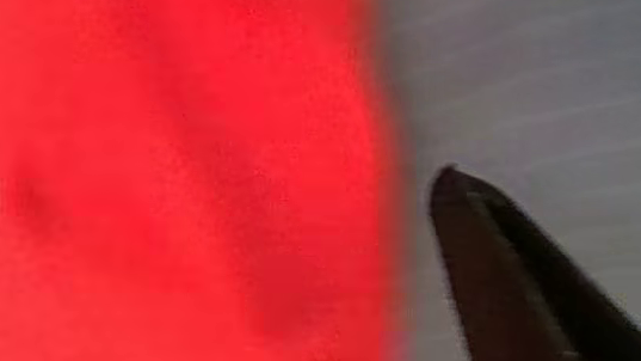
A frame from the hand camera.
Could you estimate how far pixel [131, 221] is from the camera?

approximately 15.6 centimetres

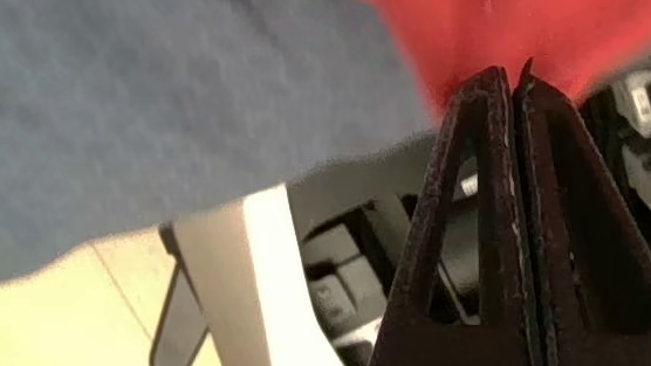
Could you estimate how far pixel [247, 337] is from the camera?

approximately 60.2 centimetres

